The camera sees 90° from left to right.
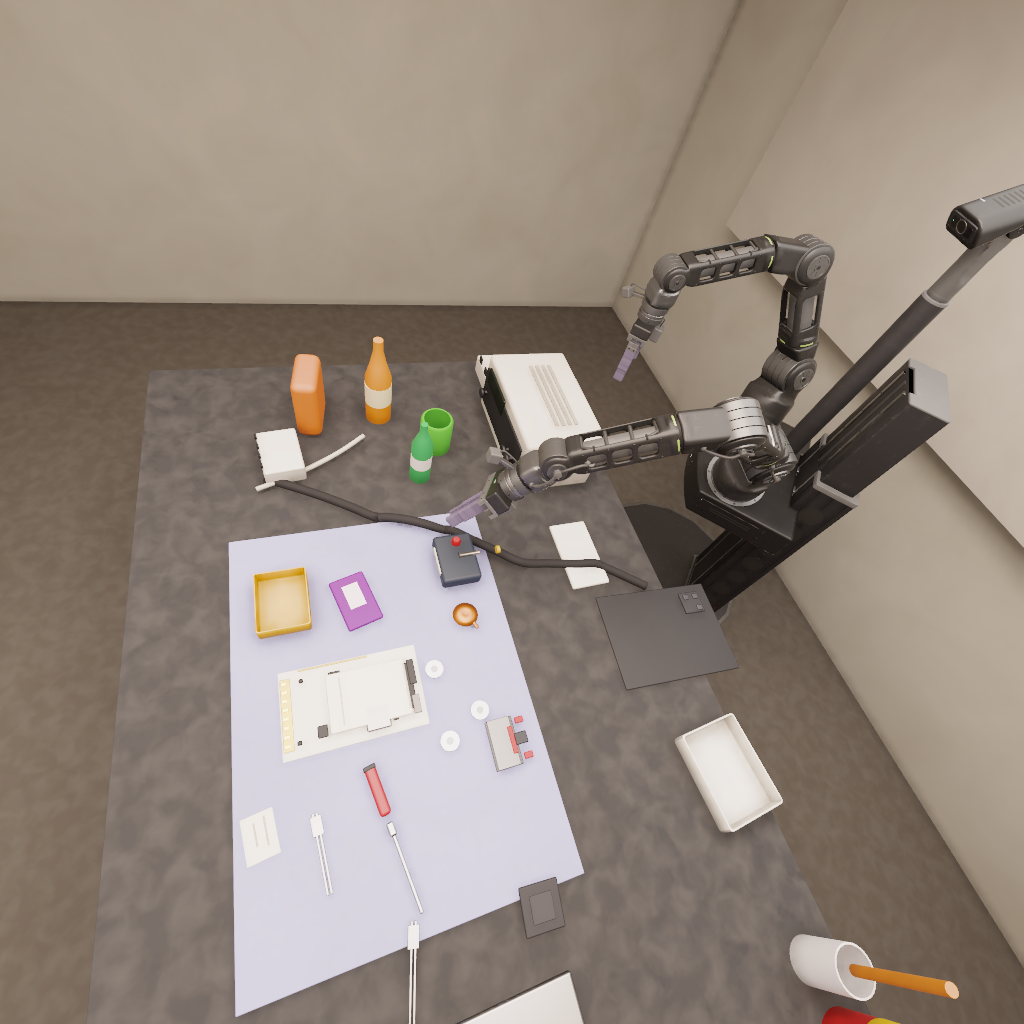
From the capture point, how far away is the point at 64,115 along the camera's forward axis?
1.847m

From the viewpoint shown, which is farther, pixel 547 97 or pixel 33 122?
pixel 547 97

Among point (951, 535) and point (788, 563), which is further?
point (788, 563)

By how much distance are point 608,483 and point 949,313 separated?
114.7cm

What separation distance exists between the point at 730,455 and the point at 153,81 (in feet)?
7.952

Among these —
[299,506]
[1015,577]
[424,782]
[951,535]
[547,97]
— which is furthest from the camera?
[547,97]

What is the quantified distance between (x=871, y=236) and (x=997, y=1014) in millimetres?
2473

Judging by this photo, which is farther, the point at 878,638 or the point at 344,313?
the point at 344,313

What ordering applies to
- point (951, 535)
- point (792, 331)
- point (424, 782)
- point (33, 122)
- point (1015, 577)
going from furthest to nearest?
point (33, 122) > point (951, 535) > point (1015, 577) > point (792, 331) > point (424, 782)

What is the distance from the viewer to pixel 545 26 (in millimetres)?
2037

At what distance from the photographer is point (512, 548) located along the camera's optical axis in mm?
1242

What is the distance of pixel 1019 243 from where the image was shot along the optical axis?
1337 millimetres

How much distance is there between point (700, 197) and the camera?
8.208ft

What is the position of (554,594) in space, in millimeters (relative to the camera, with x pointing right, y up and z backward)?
(100, -195, -1195)

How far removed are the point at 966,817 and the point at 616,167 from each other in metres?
3.114

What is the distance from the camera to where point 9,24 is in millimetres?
1636

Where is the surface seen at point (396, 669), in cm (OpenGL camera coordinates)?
(-23.0, -31.3, -100.5)

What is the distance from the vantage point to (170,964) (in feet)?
2.377

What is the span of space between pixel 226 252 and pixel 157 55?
2.359ft

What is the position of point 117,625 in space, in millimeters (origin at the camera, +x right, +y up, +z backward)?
(-1276, -367, -1635)

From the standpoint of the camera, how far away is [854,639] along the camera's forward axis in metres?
2.039

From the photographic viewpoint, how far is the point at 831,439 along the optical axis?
1.339 m

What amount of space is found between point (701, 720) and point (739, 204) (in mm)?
2127
